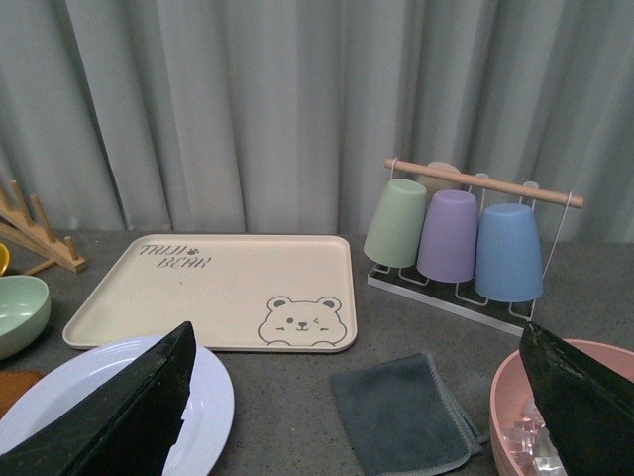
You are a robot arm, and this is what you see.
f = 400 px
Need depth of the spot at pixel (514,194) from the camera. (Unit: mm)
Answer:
510 mm.
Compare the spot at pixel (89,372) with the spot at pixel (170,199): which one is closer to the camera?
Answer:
The spot at pixel (89,372).
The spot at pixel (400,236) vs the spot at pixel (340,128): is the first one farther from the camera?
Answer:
No.
